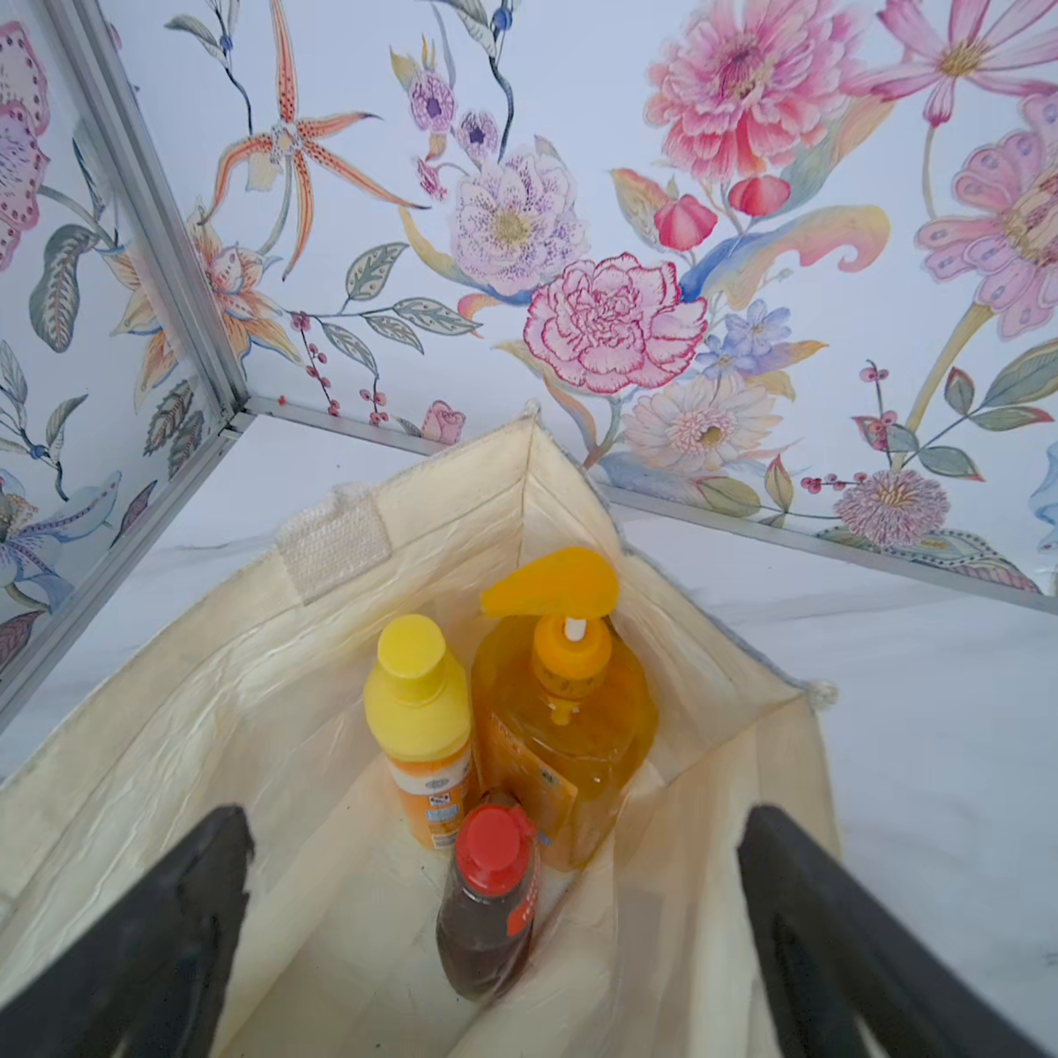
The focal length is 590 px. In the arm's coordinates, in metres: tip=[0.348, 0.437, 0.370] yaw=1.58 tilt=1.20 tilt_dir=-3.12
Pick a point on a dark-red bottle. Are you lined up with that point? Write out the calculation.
Dark-red bottle: at (486, 916)
Going straight down, the gripper lands at: (507, 1019)
Offset right in the image ~ -0.008 m
Offset up in the image ~ 0.023 m
Image right, in the arm's axes = (cos(yaw), sin(yaw)) = (cos(1.58), sin(1.58)) = (-0.009, 1.000)
Image up, in the arm's axes = (-sin(yaw), cos(yaw)) = (-1.000, -0.009)
Move = offset right * image right + offset up * image up = -0.008 * (-0.009, 1.000) + 0.023 * (-1.000, -0.009) = (-0.023, -0.008) m
New position = tip + move = (0.348, 0.437) + (-0.023, -0.008) = (0.325, 0.429) m
Length of the move = sqrt((-0.023)**2 + (-0.008)**2) = 0.024 m
Lined up (within 0.02 m)? 0.024 >= 0.02, so no
